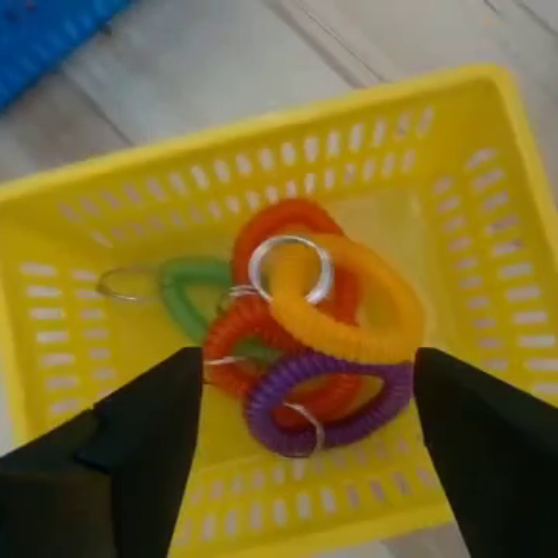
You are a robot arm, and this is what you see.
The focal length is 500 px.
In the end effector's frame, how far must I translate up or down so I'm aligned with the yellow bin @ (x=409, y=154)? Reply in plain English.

The gripper's vertical error to the yellow bin @ (x=409, y=154), expressed in its own frame, is 1.4 inches up.

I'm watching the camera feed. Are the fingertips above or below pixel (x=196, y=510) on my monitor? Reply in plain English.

The fingertips appear above pixel (x=196, y=510) in the image.

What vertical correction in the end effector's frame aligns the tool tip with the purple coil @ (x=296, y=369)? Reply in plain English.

In the tool frame, the vertical correction needed to align with the purple coil @ (x=296, y=369) is 0.9 inches down.

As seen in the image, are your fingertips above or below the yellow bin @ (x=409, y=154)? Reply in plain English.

In the image, the fingertips are below the yellow bin @ (x=409, y=154).

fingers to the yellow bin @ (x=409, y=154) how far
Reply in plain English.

Measured at the fingertips, my distance to the yellow bin @ (x=409, y=154) is 3.6 inches.

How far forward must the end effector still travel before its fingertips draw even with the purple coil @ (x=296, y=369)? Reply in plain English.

The approach-axis offset between the TCP and the purple coil @ (x=296, y=369) is 1.5 inches.

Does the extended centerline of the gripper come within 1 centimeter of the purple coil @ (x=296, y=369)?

No

